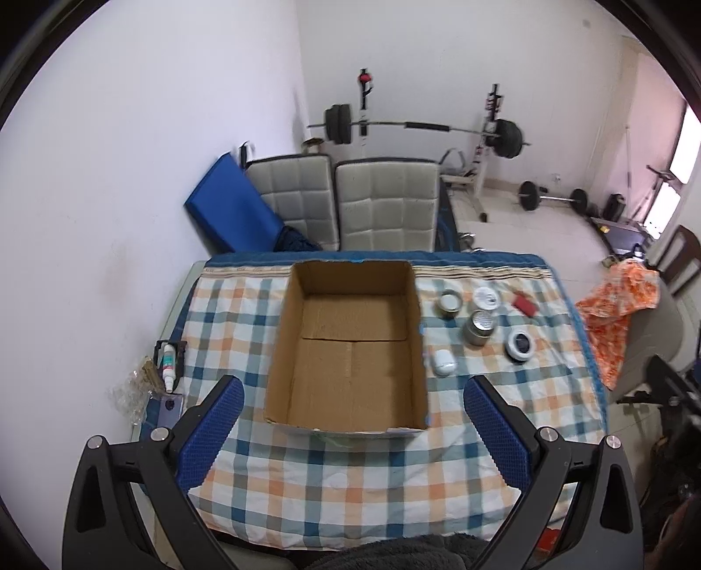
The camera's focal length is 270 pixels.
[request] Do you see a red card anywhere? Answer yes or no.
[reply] yes
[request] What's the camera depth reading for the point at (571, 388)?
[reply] 439 millimeters
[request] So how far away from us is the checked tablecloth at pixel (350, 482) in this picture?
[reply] 390 millimeters
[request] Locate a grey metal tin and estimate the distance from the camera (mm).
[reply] (478, 328), 519 millimeters
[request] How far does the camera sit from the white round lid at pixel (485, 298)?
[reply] 576 millimeters
